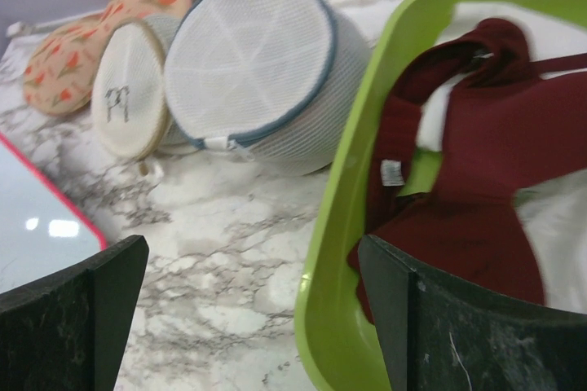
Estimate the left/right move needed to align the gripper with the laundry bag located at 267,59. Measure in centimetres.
For the laundry bag located at 267,59: 1.0 centimetres right.

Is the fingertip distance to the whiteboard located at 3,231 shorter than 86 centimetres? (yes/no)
yes

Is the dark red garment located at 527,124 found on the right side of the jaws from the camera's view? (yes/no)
yes

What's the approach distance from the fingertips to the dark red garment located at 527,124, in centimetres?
The dark red garment located at 527,124: 8.3 centimetres.

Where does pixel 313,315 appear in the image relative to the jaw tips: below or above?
Pixel 313,315 appears below the jaw tips in the image.

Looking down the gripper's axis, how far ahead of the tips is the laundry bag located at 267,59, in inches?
About 7.9 inches, forward only.

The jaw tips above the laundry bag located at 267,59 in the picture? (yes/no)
No.

